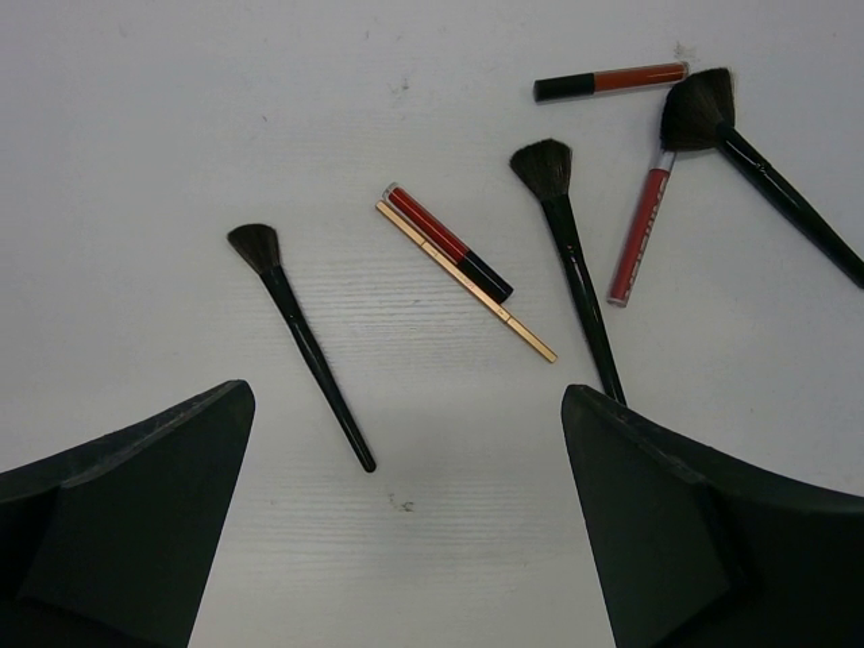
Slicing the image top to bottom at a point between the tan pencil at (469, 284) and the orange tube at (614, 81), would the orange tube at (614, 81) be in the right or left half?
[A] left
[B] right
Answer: [B]
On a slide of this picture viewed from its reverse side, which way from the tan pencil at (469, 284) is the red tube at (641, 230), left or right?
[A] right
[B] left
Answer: [B]
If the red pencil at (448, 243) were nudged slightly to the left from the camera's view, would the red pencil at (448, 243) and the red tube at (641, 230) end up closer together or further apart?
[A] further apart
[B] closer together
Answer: [A]
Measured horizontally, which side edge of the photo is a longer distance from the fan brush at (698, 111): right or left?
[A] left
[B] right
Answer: [A]
